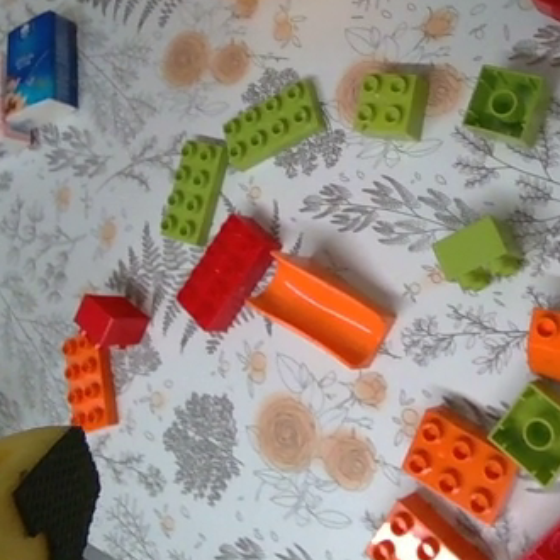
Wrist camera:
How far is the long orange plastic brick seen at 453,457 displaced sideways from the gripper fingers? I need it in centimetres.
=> My estimate is 4.4 cm right.
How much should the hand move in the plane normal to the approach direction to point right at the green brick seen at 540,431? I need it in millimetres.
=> It's 81 mm right and 140 mm down.
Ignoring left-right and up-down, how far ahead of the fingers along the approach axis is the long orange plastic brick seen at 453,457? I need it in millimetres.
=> Something like 149 mm.
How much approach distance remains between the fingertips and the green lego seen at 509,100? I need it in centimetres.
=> I'd say 24.2 cm.
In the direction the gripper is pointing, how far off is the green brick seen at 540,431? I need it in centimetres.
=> The green brick seen at 540,431 is 14.7 cm ahead.
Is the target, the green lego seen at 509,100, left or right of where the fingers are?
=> That's right.
